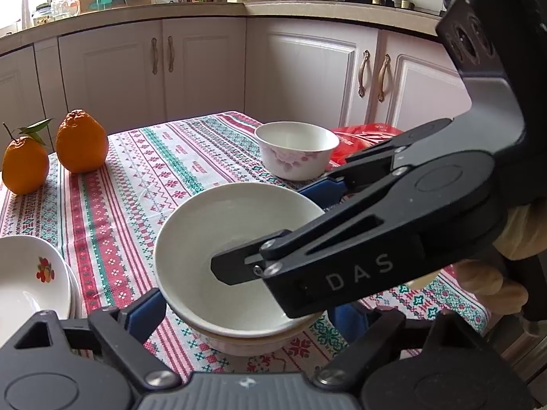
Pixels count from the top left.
Width-wise, the white bowl @ [297, 140] comes in at nine centimetres.
In the real scene, the white bowl @ [297, 140] and the white plate @ [2, 270] are separated by forty centimetres, point to point.
In this photo, of the white plate @ [2, 270] and the white bowl @ [297, 140], the one closer to the camera is the white plate.
